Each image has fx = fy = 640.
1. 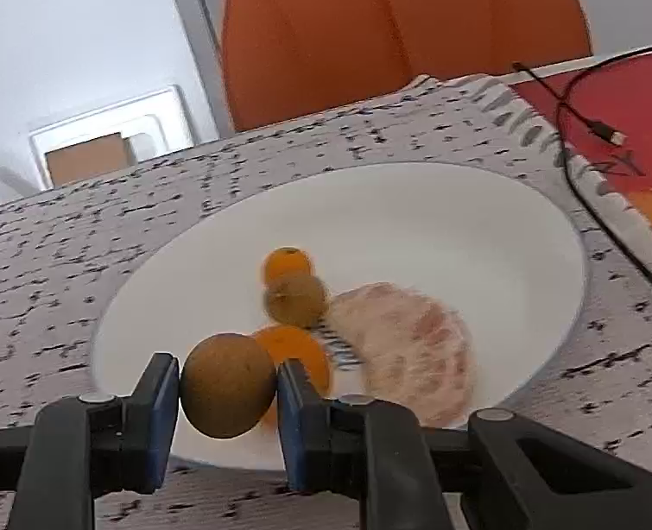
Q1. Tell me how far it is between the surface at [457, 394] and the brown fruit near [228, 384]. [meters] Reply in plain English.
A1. Estimated: 0.115 meters.

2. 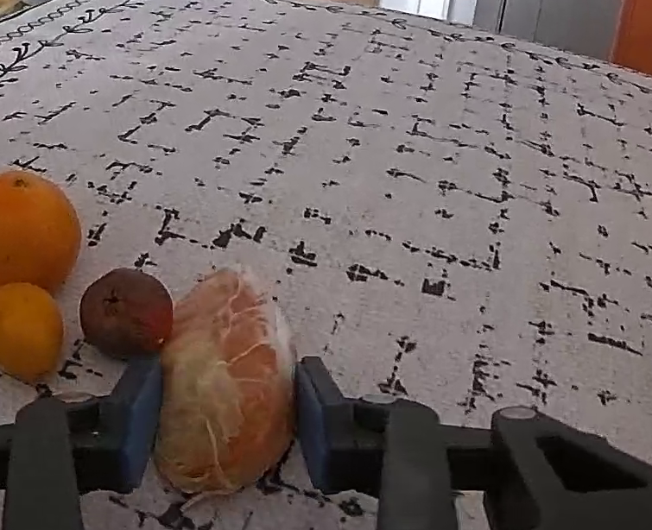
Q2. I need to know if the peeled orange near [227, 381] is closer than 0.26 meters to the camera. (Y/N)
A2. Y.

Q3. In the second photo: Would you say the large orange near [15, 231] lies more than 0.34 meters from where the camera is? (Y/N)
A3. N.

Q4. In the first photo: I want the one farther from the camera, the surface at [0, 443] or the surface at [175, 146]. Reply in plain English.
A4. I'd go with the surface at [175, 146].

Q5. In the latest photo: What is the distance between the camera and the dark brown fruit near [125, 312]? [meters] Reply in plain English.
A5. About 0.167 meters.

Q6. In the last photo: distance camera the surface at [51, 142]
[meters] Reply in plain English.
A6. Depth: 0.251 meters.

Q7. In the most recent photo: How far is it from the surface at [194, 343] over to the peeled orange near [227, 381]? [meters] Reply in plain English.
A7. That's roughly 0.015 meters.

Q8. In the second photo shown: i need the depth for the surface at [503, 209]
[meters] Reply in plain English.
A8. About 0.249 meters from the camera.

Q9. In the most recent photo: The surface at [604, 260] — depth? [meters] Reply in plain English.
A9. Its depth is about 0.233 meters.

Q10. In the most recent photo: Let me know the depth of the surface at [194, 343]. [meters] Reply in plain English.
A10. I'd estimate 0.140 meters.

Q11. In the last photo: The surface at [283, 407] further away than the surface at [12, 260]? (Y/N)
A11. N.

